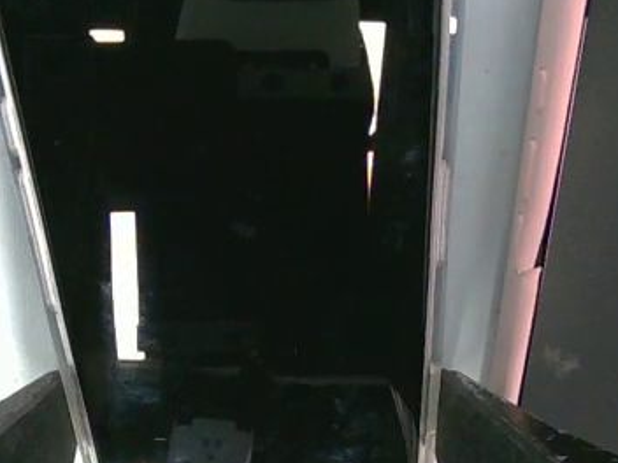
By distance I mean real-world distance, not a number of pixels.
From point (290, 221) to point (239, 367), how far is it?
0.108ft

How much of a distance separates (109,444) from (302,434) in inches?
1.65

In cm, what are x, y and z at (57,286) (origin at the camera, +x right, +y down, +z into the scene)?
(-4.8, 1.0, 12.8)

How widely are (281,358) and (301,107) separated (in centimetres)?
5.0

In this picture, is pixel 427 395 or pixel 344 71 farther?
pixel 427 395

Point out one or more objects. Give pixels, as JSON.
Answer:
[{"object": "clear-cased phone", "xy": [234, 213]}]

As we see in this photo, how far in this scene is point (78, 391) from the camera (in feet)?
0.448

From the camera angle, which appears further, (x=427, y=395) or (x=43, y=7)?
(x=427, y=395)

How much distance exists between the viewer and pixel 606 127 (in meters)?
0.130

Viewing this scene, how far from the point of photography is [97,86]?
0.375ft

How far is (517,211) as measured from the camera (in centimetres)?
13.9

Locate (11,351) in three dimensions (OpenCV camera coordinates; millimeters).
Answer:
(-64, 26, 143)

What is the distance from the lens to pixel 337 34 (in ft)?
0.377

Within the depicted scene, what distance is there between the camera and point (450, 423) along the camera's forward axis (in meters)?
0.133

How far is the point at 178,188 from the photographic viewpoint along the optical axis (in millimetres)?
122

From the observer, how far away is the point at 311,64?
11.6 centimetres

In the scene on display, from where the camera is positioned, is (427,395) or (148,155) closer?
(148,155)
